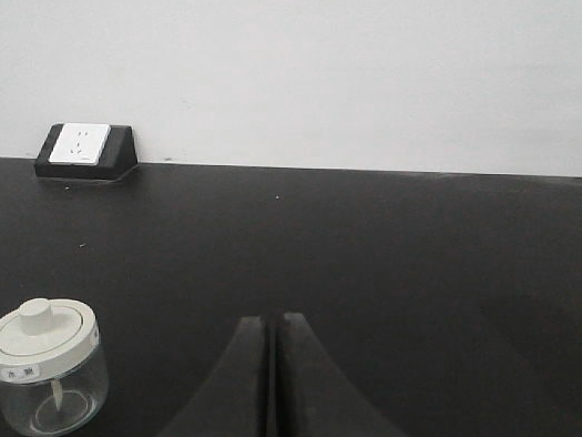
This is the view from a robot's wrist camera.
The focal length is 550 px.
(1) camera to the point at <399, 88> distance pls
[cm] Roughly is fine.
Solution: 84 cm.
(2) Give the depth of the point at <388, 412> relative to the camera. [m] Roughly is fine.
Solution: 0.44 m.
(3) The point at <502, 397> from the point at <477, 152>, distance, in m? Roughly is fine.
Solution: 0.50 m.
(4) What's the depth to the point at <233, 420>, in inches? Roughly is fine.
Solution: 3 in.
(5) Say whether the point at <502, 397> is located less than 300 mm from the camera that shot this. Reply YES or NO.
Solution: NO.
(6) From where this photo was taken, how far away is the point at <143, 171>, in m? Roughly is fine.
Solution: 0.93 m.
